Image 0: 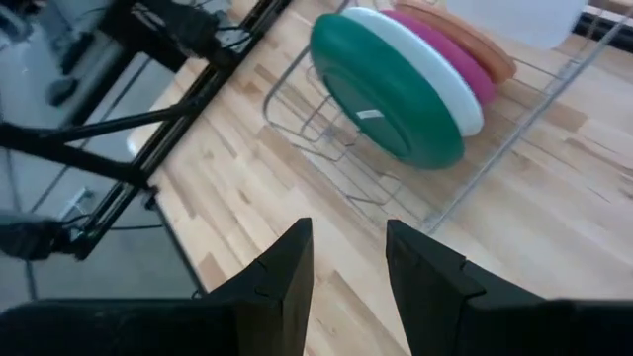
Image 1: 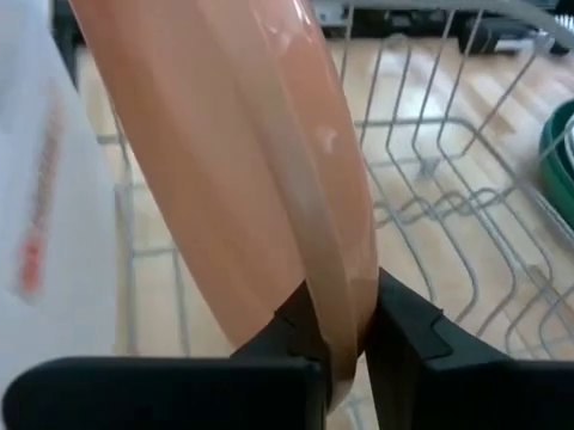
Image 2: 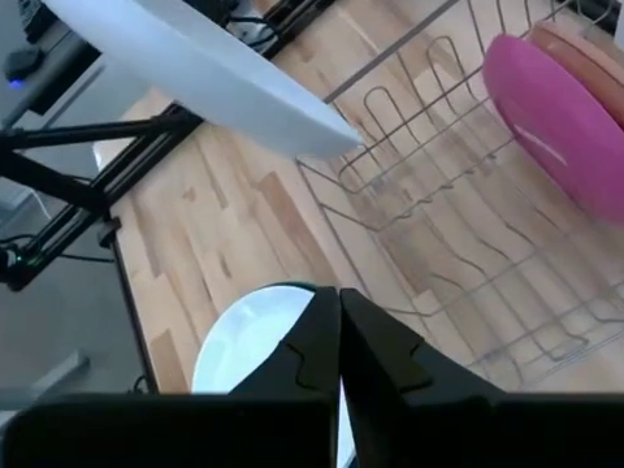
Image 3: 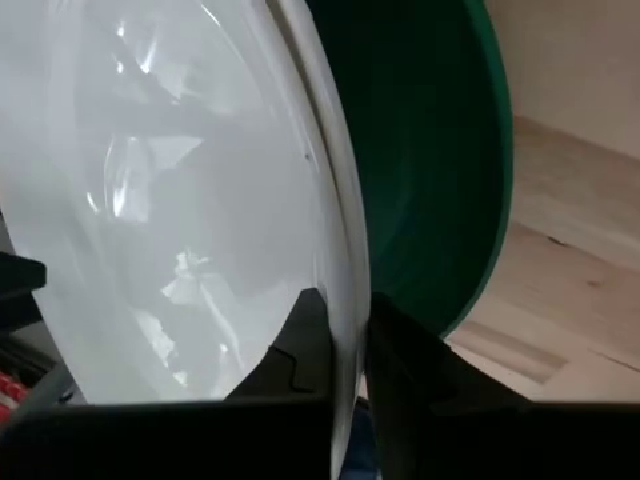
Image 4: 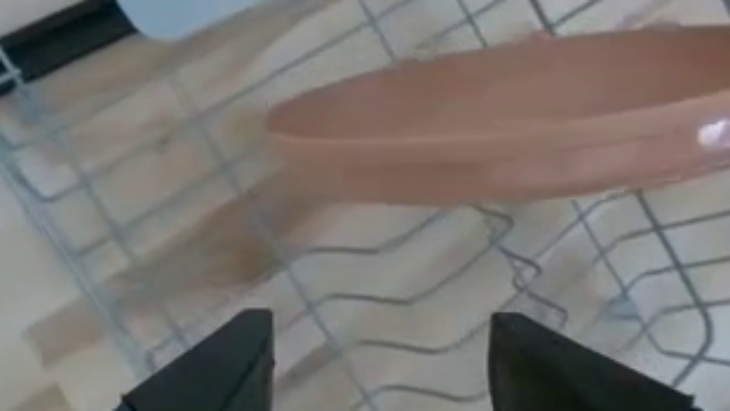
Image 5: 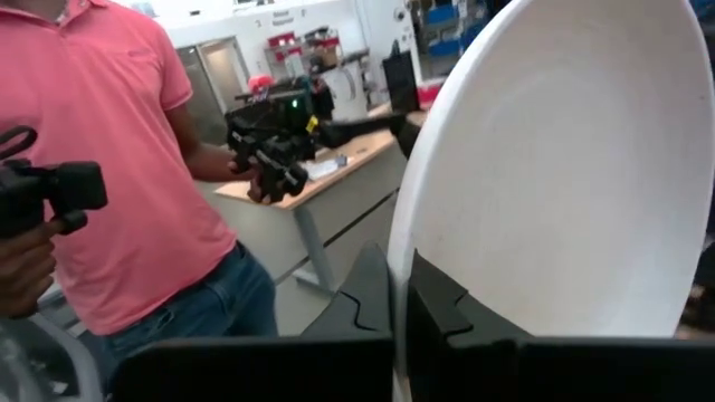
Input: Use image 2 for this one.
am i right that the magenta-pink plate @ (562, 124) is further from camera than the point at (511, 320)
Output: no
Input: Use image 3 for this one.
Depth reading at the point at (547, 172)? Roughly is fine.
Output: 17 centimeters
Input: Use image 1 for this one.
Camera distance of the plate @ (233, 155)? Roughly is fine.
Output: 14 centimeters
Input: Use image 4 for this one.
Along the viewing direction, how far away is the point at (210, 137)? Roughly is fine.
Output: 38 centimeters
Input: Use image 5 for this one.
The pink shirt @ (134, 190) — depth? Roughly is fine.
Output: 60 centimeters
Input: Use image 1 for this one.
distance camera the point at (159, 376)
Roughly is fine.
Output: 3 centimeters
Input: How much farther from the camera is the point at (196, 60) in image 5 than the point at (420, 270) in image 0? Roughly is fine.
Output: 363 centimeters
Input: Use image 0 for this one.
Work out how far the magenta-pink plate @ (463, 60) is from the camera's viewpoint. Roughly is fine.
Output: 34 centimeters
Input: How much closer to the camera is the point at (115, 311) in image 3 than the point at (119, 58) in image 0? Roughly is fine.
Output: 72 centimeters
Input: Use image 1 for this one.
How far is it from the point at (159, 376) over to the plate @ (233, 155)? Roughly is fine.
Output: 11 centimeters
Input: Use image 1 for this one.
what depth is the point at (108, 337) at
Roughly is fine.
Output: 22 centimeters
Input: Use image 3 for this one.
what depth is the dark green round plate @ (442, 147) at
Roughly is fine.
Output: 17 centimeters
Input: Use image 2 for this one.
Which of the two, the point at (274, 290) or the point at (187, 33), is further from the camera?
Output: the point at (274, 290)
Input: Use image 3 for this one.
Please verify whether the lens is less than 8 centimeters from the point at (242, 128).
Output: no
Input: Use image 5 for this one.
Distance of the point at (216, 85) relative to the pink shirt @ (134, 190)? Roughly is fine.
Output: 367 centimeters
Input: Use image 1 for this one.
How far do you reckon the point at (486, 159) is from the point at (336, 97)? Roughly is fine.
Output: 38 centimeters
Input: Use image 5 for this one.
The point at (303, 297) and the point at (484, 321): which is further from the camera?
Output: the point at (303, 297)
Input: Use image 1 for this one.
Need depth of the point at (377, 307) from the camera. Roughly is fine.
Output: 8 centimeters
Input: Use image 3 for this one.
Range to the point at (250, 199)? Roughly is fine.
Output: 15 centimeters
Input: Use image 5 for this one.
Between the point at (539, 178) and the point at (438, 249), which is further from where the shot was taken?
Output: the point at (539, 178)
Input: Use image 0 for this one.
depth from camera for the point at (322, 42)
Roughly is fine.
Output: 35 centimeters
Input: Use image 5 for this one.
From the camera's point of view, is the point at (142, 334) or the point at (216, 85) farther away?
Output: the point at (216, 85)
